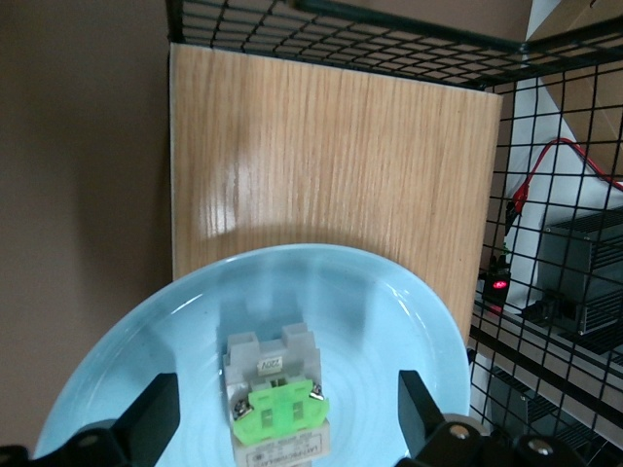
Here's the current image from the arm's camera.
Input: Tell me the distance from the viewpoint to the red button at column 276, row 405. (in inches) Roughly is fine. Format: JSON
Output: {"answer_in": 6}
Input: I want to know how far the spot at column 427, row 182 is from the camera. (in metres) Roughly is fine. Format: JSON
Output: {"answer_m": 0.18}
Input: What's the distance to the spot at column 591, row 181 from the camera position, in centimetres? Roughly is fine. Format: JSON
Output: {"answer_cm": 45}
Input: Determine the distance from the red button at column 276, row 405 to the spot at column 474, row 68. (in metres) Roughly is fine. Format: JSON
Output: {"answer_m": 0.18}
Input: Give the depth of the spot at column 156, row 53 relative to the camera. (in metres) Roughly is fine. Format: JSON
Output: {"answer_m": 0.27}
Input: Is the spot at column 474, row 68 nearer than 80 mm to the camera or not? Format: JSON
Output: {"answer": false}
